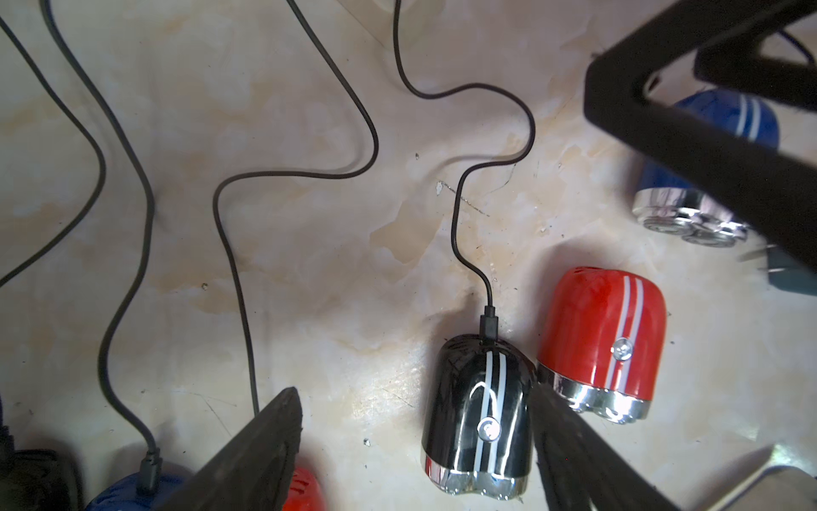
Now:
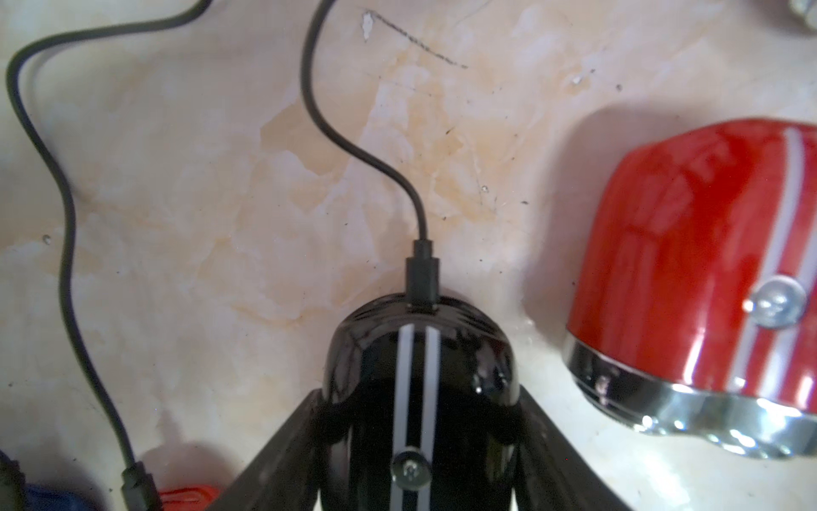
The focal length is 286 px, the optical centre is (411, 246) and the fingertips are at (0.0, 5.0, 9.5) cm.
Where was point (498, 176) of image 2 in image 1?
[502, 273]
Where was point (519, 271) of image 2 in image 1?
[511, 326]
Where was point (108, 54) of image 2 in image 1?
[281, 181]
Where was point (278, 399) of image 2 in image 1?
[355, 402]
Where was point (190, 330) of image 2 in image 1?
[301, 353]
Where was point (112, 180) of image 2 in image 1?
[263, 252]
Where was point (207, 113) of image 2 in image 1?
[338, 221]
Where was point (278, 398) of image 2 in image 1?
[355, 402]
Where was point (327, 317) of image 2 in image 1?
[396, 348]
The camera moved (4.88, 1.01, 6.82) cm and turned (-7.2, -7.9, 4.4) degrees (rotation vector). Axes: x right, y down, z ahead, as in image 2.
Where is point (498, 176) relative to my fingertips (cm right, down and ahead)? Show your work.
Match in image 1: (502, 273)
Lens distortion: small, but non-square pixels can throw off triangulation
Depth ≈ 9.1 cm
Right of the camera = (x - centre x) × depth / focal length = (498 - 411) × 9.1 / 286 = 2.8 cm
Down from the camera = (y - centre y) × depth / focal length = (176 - 246) × 9.1 / 286 = -2.2 cm
From the fingertips = (right, down, depth) - fingertips = (2.8, -2.2, 9.1) - (0.0, 5.0, 9.5) = (2.8, -7.2, -0.4) cm
If I closed now, would that point be between the fingertips? no
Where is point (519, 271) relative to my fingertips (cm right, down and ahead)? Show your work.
Match in image 1: (511, 326)
Lens distortion: small
Corrected for the turn = (511, 326) rotated by (7.2, 7.9, -4.4) degrees = (559, 282)
Shift in x = 559 - 519 = 40 px
Pixels from centre = 559 - 411 = 148 px
Depth = (focal length × move right - pixels from centre × move ahead) / shift = (286 × 4.88 - 148 × 6.82) / 40 = (1395.68 - 1009.36) / 40 = 386.32 / 40 = 9.7 cm
Right of the camera = (x - centre x) × depth / focal length = (519 - 411) × 9.7 / 286 = 3.7 cm
Down from the camera = (y - centre y) × depth / focal length = (271 - 246) × 9.7 / 286 = 0.8 cm
From the fingertips = (right, down, depth) - fingertips = (3.7, 0.8, 9.7) - (0.0, 5.0, 9.5) = (3.7, -4.2, 0.2) cm
If I closed now, would that point be between the fingertips? no
